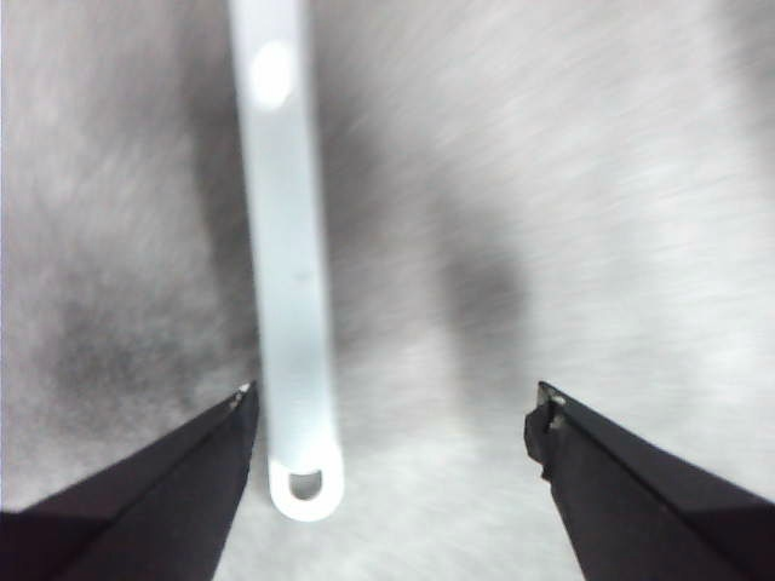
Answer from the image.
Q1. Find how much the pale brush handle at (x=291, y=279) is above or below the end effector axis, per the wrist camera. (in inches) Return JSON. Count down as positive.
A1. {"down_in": -0.8}

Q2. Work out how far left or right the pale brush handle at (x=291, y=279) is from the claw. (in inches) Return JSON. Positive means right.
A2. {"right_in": -1.2}

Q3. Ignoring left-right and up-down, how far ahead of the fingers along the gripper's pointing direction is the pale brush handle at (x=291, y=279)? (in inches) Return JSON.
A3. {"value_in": 1.7}

